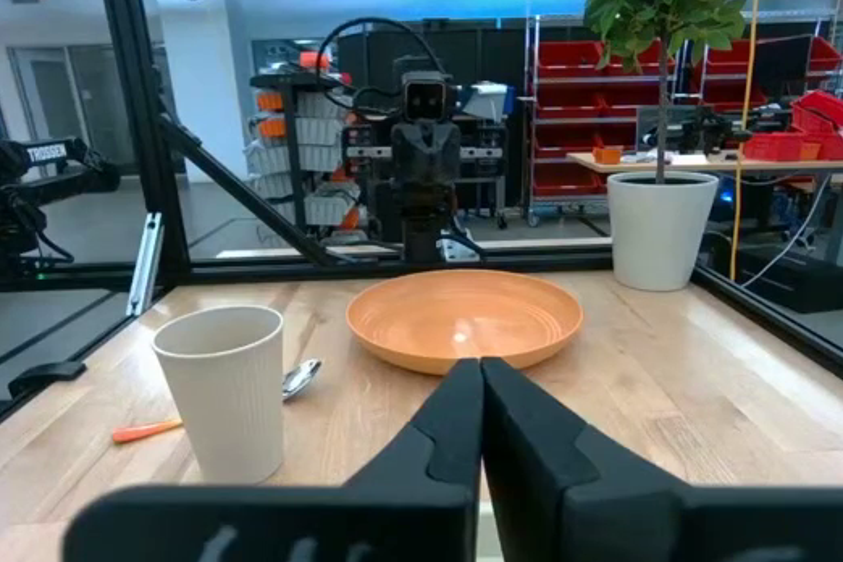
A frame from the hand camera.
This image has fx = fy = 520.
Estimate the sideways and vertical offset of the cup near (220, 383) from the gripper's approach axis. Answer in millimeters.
Move 132mm left and 104mm down.
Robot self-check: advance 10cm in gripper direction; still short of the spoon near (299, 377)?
yes
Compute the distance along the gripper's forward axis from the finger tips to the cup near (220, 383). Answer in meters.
I'd say 0.170m.
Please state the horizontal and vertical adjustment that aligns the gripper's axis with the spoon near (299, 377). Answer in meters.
It's 0.121m left and 0.174m down.
